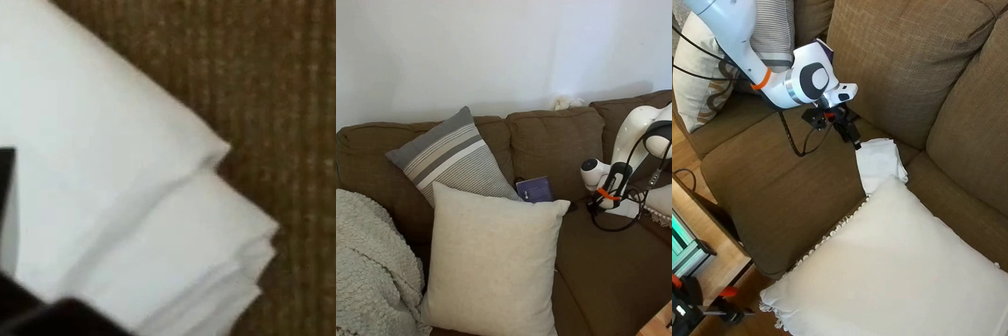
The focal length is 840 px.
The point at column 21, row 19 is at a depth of 19.4 centimeters.
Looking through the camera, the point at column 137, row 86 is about 18.9 centimeters away.
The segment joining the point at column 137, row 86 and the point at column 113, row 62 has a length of 0.8 centimeters.
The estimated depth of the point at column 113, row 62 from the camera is 19.1 centimeters.
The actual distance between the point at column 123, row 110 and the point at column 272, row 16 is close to 3.9 centimeters.
